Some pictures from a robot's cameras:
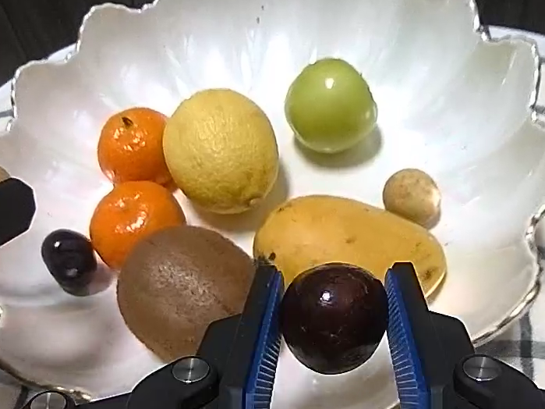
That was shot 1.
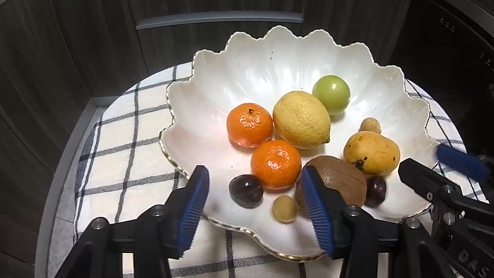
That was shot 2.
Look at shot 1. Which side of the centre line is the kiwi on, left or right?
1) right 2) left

2)

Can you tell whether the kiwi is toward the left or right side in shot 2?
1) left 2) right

2)

